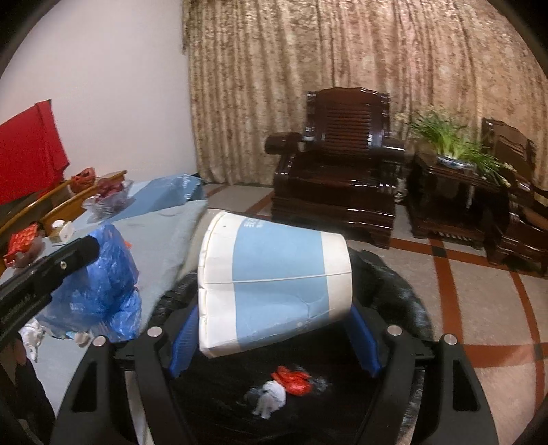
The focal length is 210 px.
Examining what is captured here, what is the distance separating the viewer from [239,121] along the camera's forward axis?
6.693 ft

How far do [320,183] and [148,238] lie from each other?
0.961 metres

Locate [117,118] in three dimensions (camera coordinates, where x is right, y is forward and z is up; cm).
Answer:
(-149.3, 136.0, 108.9)

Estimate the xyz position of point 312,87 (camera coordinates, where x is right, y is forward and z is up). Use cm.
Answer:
(33.7, 152.8, 130.5)

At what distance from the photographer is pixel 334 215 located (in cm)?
120.2

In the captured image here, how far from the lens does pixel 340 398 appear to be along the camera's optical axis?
289 millimetres

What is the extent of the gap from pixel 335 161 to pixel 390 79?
93.2cm

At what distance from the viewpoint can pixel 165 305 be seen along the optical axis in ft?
0.779

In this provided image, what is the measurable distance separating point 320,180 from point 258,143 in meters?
1.216

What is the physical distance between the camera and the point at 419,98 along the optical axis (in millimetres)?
1103

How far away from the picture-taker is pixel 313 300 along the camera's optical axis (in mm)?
85

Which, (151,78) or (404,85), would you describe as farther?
(151,78)

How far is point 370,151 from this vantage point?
1.406 m

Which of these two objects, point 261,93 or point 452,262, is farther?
point 261,93

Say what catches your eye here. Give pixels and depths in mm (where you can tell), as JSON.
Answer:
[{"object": "open trash bin", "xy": [404, 294], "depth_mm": 216}, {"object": "dark wooden armchair", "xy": [339, 178], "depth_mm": 1189}, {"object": "potted plant", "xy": [452, 144]}, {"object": "blue bag", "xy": [99, 284], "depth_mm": 108}]

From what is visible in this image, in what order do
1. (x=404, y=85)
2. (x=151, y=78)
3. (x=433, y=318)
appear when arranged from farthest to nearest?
(x=151, y=78) → (x=404, y=85) → (x=433, y=318)

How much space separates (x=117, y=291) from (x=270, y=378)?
0.384 m

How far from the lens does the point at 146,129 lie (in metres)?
1.716
